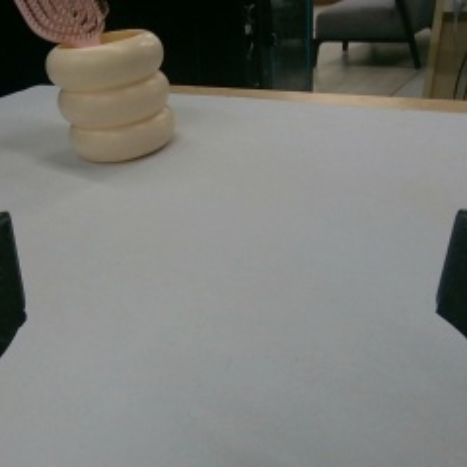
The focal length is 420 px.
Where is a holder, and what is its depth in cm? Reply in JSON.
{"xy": [111, 94], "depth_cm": 35.2}
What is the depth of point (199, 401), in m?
0.166
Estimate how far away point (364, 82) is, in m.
2.927
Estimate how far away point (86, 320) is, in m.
0.216
